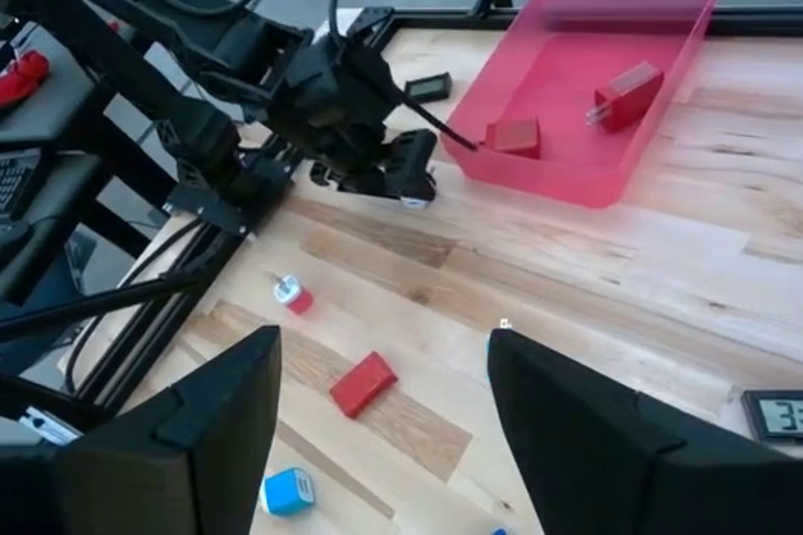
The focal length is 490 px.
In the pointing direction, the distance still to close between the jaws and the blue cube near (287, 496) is 0.246 metres.
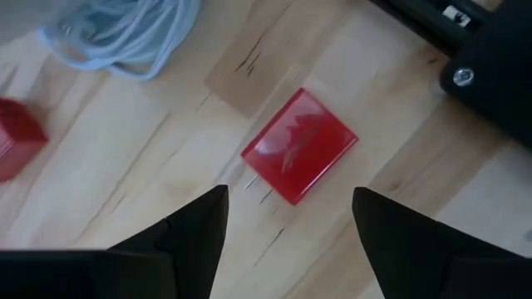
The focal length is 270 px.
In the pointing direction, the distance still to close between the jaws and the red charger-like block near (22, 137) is 0.097 metres.
